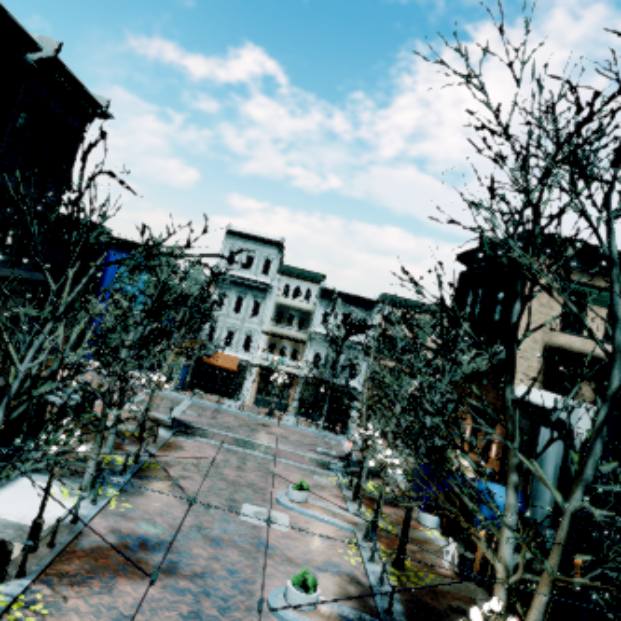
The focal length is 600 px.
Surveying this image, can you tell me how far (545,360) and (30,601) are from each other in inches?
542

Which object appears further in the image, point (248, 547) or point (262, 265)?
point (262, 265)

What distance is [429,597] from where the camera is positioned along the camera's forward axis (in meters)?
23.1

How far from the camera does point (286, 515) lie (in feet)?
91.2

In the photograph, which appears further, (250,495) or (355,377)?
(355,377)

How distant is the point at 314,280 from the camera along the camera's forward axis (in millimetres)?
52872

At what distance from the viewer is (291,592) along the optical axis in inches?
762

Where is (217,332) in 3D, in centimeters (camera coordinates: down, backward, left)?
(158, -5279, 821)

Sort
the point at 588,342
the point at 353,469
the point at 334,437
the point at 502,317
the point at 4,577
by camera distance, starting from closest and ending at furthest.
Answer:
the point at 4,577
the point at 588,342
the point at 502,317
the point at 353,469
the point at 334,437

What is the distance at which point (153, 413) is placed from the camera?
40.3 m

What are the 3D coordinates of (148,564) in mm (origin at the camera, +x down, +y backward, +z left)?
(7572, -19944, 5061)

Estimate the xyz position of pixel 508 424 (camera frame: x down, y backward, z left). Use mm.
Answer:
(2578, -15303, -4722)

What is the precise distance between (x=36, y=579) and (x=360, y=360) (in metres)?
37.7

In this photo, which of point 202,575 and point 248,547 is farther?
point 248,547

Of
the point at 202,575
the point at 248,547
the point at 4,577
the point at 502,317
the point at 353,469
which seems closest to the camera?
the point at 4,577

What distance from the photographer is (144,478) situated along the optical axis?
2757cm

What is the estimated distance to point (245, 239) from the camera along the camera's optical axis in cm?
5263

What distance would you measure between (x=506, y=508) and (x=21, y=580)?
40.6ft

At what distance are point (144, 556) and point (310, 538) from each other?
779cm

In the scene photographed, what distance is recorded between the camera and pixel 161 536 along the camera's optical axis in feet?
72.9

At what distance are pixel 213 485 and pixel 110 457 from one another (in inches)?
191

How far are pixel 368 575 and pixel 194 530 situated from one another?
21.1 ft

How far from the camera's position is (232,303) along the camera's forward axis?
174 feet
